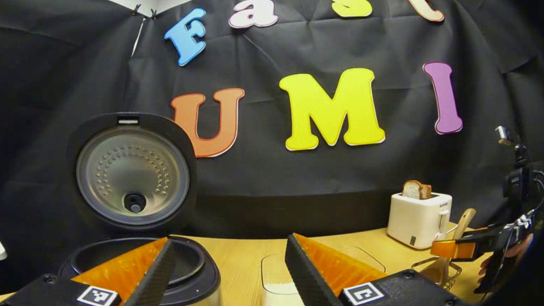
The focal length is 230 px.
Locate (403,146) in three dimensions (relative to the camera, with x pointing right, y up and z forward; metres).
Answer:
(0.421, 0.019, 0.625)

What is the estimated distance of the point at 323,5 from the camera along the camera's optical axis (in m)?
0.69

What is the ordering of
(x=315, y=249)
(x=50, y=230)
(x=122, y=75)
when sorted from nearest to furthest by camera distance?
(x=315, y=249)
(x=50, y=230)
(x=122, y=75)

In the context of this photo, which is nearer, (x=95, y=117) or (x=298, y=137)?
(x=95, y=117)

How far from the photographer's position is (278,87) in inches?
28.99

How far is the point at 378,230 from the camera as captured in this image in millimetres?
662

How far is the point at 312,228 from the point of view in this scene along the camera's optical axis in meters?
0.70

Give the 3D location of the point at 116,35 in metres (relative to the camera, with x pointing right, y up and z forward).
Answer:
(-0.744, 0.673, 0.767)

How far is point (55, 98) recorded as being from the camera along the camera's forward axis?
546mm

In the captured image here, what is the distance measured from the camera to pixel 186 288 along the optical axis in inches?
7.37

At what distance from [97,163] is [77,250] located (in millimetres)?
159

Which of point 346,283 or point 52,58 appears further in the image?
point 52,58

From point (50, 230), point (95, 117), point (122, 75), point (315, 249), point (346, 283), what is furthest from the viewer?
point (122, 75)

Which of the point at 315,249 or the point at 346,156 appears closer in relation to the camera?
the point at 315,249

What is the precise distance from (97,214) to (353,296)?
38.4 centimetres

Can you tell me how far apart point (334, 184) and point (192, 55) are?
81.3 cm

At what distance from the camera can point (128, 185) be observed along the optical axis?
1.007ft

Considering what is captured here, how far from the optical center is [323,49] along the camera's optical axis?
2.281 ft

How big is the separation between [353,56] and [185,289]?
0.81 m

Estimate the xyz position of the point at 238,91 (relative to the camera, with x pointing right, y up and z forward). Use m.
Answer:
(-0.116, 0.256, 0.785)

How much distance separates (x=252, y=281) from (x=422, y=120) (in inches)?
27.85

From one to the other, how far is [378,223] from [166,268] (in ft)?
2.37

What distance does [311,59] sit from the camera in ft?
2.31
